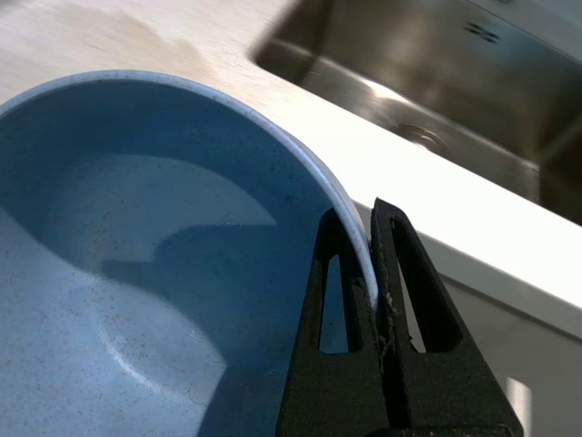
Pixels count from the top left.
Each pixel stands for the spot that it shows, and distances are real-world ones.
Question: Measure how far the spot at pixel column 80, row 198 and the spot at pixel column 285, row 112 are from each other.
Answer: 26.1 cm

Question: Say the depth of the pale blue bowl seen at column 99, row 275.
Answer: 18.4 cm

Question: Compute the depth of the spot at pixel column 92, row 363 in camera coordinates.
Answer: 17.4 cm

Question: Is the spot at pixel column 477, row 322 nearer than 73 cm to the camera or not? (Y/N)
Answer: Y

